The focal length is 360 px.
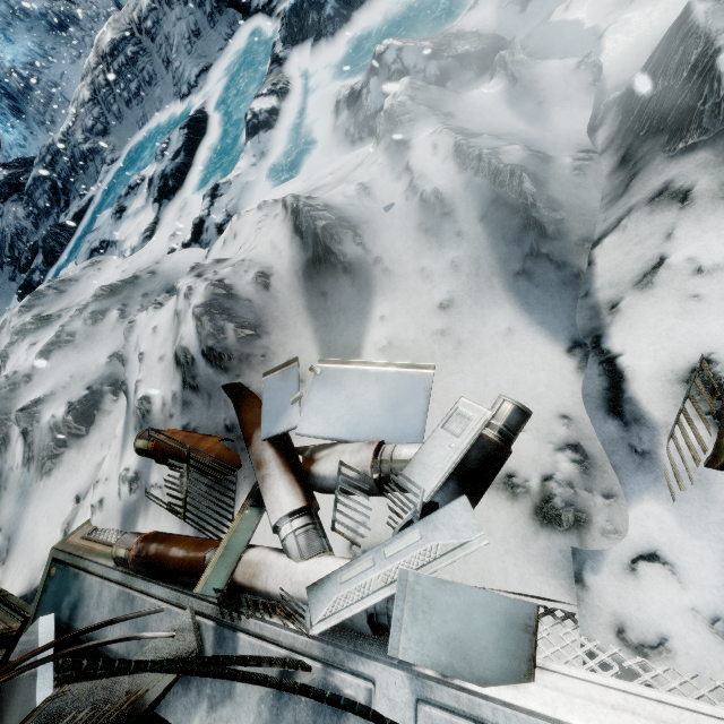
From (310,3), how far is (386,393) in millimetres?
7792

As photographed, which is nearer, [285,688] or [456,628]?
[456,628]

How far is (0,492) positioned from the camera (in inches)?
200

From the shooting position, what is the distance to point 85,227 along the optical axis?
36.8ft

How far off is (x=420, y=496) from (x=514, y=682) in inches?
28.0

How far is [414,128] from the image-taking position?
292cm

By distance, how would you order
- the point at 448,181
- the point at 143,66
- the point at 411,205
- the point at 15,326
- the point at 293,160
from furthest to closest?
the point at 143,66 → the point at 15,326 → the point at 293,160 → the point at 411,205 → the point at 448,181

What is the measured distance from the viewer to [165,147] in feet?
26.5

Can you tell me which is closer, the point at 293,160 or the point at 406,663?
the point at 406,663

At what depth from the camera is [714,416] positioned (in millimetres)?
1390

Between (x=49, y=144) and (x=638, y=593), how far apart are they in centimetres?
1774

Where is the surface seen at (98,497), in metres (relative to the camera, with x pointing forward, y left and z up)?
(3.57, 2.59, -1.33)

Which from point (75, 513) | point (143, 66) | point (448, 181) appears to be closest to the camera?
point (448, 181)

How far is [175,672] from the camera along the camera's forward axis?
5.27ft

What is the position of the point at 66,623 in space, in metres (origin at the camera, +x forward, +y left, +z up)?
(2.86, 2.34, -2.07)

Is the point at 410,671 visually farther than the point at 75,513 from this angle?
No

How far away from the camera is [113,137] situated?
11570 millimetres

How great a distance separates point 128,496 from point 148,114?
478 inches

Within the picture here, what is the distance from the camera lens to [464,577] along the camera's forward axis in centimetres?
175

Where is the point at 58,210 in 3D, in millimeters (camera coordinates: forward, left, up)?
(12367, 10377, 5159)

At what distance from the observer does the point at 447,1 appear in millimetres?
5199

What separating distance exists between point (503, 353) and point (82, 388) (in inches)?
216

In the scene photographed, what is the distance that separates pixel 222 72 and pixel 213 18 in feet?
5.48
